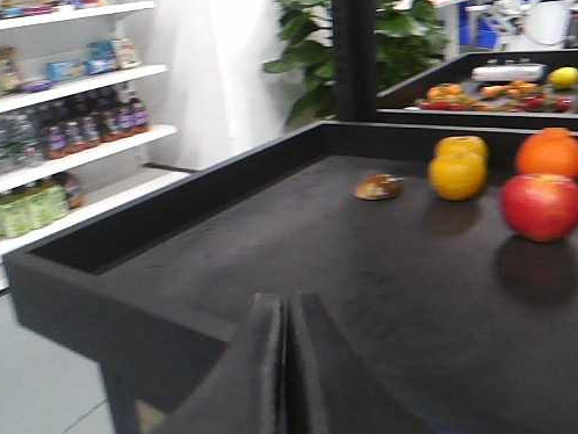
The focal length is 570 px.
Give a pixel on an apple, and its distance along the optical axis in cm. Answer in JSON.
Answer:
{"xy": [542, 205], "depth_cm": 72.3}

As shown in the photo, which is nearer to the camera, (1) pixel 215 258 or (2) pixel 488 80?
(1) pixel 215 258

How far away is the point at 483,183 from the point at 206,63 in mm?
2086

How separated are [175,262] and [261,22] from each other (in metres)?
2.215

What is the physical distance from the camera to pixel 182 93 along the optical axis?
2922 mm

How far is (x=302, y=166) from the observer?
3.804 feet

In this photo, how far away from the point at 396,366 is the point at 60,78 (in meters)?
2.450

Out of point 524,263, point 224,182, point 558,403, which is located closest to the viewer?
point 558,403

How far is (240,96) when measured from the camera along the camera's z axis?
279.4 cm

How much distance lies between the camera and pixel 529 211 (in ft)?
2.397

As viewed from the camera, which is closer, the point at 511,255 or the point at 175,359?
the point at 175,359

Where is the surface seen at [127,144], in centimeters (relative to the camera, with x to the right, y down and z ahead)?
(-75.1, -33.6, 264.7)

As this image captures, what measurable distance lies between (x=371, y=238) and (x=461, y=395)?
33.5 centimetres

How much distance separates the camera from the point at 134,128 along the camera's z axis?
2718 millimetres

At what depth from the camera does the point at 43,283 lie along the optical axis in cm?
67.3

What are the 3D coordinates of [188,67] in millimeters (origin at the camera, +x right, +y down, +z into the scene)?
(-501, -743, 2832)

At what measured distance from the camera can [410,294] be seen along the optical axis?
67.4cm

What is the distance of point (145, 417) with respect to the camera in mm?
787
